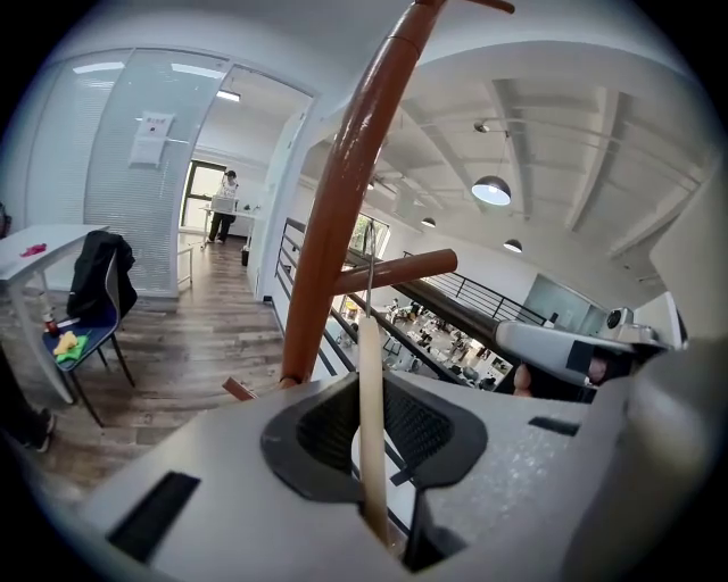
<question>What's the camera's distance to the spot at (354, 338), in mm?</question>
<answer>906 millimetres</answer>
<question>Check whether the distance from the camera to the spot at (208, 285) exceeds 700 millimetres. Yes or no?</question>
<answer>yes</answer>
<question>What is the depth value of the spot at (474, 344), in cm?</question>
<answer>554.9 centimetres</answer>
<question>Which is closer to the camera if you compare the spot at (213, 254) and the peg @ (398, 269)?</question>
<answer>the peg @ (398, 269)</answer>
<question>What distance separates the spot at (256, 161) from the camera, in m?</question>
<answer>3.045 metres</answer>
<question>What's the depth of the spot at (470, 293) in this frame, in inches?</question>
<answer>216.4 inches</answer>
